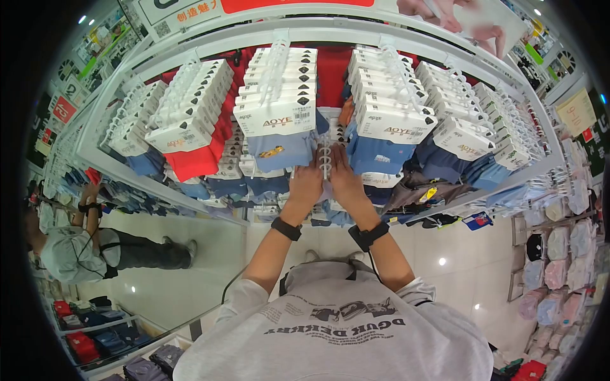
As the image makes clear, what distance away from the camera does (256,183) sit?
581mm

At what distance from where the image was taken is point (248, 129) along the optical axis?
11.13 inches

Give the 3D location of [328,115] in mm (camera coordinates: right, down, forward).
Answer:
(21, -229, 504)

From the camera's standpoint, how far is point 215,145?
319mm

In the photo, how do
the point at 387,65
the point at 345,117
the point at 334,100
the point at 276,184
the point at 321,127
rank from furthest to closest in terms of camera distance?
the point at 276,184
the point at 334,100
the point at 321,127
the point at 345,117
the point at 387,65

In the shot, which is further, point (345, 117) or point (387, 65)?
point (345, 117)

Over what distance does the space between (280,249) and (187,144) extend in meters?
0.28

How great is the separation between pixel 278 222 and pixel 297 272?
0.745 feet

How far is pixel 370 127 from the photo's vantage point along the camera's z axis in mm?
281

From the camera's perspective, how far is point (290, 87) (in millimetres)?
261

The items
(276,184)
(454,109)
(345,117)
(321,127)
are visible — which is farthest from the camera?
(276,184)

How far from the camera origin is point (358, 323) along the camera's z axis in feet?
0.82

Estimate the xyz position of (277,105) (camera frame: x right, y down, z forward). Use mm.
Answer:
(-60, -130, 249)

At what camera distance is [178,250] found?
121.2 cm

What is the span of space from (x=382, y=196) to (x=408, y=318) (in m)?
0.42

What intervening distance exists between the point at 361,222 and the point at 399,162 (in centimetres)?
14.7

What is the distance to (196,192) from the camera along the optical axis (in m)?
0.59

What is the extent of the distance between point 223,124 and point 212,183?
271 mm

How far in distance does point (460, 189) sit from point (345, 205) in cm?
51.7

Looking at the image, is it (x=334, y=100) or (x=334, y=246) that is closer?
(x=334, y=100)

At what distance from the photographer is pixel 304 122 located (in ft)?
0.96

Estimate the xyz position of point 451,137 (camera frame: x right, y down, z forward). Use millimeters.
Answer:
(222, -104, 266)
